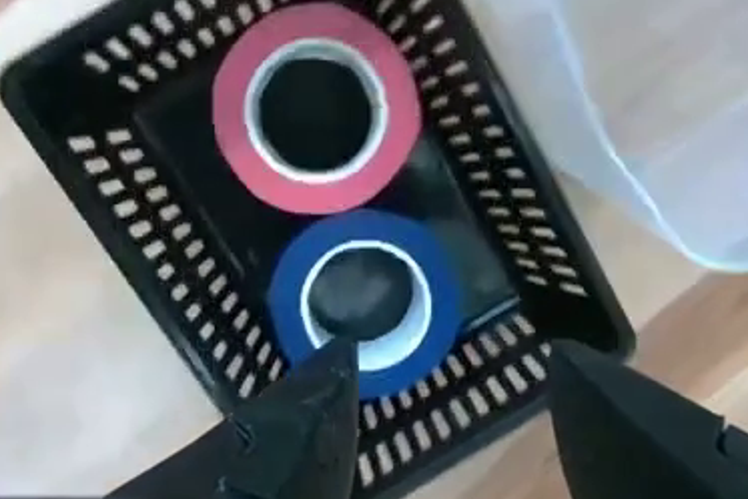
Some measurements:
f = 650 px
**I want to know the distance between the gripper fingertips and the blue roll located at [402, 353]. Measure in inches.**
around 4.3 in

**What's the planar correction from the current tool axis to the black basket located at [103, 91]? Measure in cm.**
9.5 cm left; 4.0 cm up

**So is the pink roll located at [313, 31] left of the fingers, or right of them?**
left

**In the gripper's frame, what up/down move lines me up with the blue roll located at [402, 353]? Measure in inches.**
1.8 in down

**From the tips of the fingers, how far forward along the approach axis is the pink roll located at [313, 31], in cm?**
around 10.5 cm

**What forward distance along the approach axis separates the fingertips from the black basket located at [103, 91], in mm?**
around 95 mm

